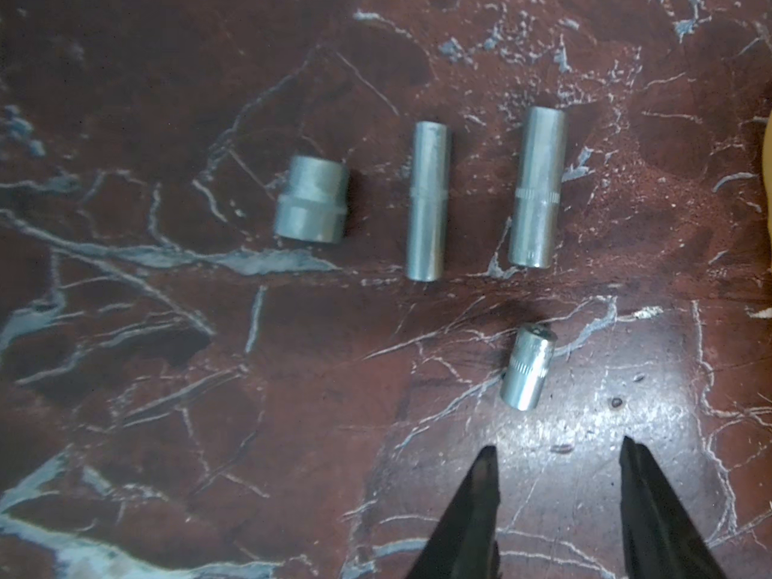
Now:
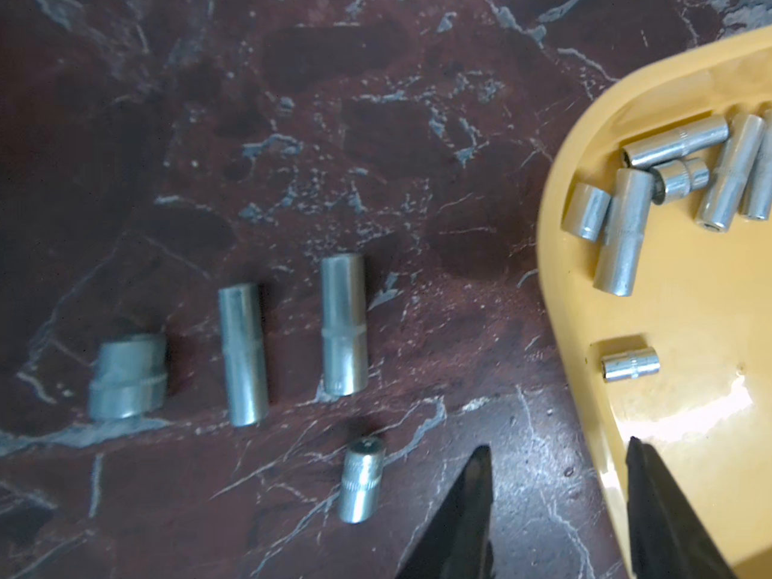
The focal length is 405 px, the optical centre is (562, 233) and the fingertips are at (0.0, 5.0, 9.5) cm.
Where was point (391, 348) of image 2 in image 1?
[572, 232]
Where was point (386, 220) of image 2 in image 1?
[589, 86]
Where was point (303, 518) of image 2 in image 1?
[455, 399]
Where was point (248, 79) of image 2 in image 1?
out of view
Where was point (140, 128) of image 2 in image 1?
out of view
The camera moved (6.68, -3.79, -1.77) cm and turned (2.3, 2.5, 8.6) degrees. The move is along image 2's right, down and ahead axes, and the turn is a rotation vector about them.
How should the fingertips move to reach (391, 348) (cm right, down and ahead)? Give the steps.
Same point in image 1: (572, 232)
Lens distortion: small
With the camera's turn undone = (572, 232) rotated by (-2.3, -2.5, -8.6) degrees = (555, 248)
Disparity in x = 555 - 391 = 164 px
Pixels from centre = 555 - 562 = -7 px
Depth = (focal length * move right - pixels from centre * move ahead) / disparity = (405 * 6.68 - (-7) * (-1.77)) / 164 = (2705.4 - 12.39) / 164 = 2693.01 / 164 = 16.4 cm
Right of the camera ≈ -7.0 cm
Down from the camera ≈ 4.4 cm
From the fingertips = (right, down, depth) - fingertips = (-7.0, 4.4, 16.4) - (0.0, 5.0, 9.5) = (-7.0, -0.6, 6.9) cm
Between the fingers? no
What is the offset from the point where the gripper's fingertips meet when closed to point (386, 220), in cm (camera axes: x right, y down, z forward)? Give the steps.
Same point in image 1: (589, 86)
Lens distortion: small
With the camera's turn undone = (589, 86) rotated by (-2.3, -2.5, -8.6) degrees = (550, 103)
Disparity in x = 550 - 386 = 164 px
Pixels from centre = 550 - 562 = -12 px
Depth = (focal length * move right - pixels from centre * move ahead) / disparity = (405 * 6.68 - (-12) * (-1.77)) / 164 = (2705.4 - 21.24) / 164 = 2684.16 / 164 = 16.4 cm
Right of the camera = (x - centre x) * depth / focal length = (386 - 562) * 16.4 / 405 = -7.1 cm
Down from the camera = (y - centre y) * depth / focal length = (220 - 233) * 16.4 / 405 = -0.5 cm
From the fingertips = (right, down, depth) - fingertips = (-7.1, -0.5, 16.4) - (0.0, 5.0, 9.5) = (-7.1, -5.5, 6.9) cm
Between the fingers? no
